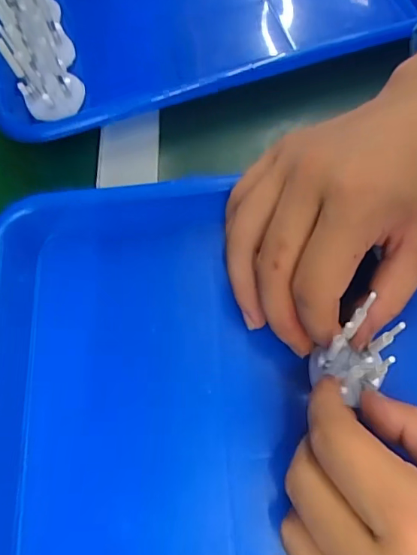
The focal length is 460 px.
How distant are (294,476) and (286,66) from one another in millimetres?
255

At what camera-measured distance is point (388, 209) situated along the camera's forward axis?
0.192 m

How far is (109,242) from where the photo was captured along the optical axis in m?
0.282

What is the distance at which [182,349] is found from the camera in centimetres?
28.3

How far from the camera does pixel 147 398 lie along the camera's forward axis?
0.916 feet

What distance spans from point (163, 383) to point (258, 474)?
7.5 cm

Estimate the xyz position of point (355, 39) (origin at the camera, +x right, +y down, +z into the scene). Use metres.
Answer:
(0.102, -0.163, 0.305)

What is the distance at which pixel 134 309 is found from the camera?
28.6 centimetres

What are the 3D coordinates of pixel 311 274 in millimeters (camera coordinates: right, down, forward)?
(46, -1, 198)

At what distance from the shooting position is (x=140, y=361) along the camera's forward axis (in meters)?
0.285

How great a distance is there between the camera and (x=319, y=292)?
0.657ft

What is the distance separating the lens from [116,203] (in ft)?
0.905

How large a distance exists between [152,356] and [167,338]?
0.045 feet

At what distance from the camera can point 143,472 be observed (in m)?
0.263

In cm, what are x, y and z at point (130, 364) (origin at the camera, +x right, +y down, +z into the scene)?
(-4.4, 5.2, 28.5)

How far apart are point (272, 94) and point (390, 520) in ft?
0.910
